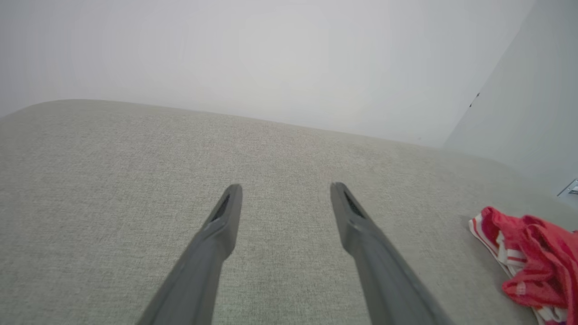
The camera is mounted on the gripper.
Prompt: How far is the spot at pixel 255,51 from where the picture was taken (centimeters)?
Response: Measured from the camera, the spot at pixel 255,51 is 50.7 cm away.

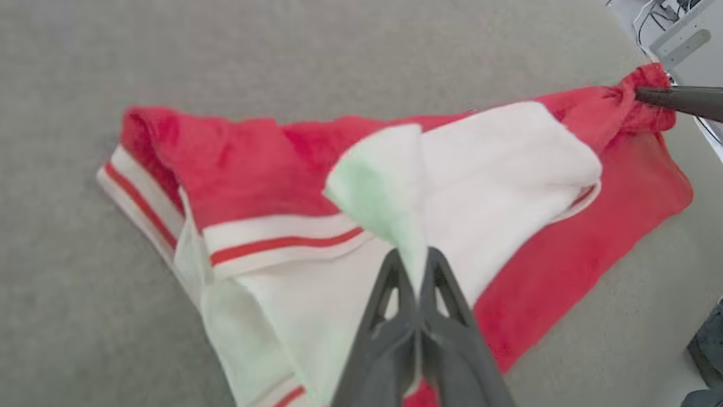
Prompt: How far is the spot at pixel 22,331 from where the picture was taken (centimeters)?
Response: Measured from the camera, the spot at pixel 22,331 is 15.3 cm away.

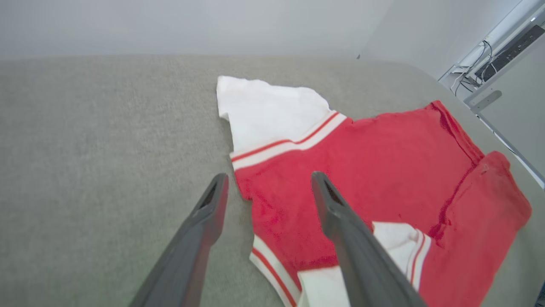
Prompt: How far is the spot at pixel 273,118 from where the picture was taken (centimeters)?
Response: Measured from the camera, the spot at pixel 273,118 is 23.6 cm away.

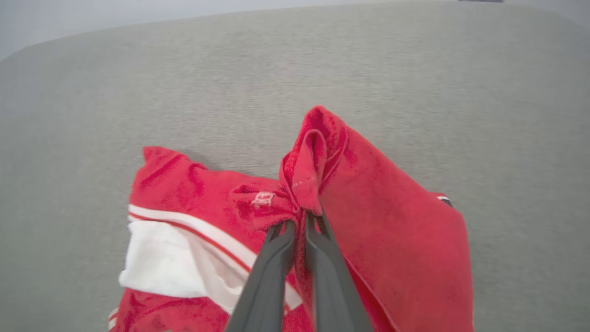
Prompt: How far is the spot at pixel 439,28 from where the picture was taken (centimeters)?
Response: Measured from the camera, the spot at pixel 439,28 is 26.9 cm away.

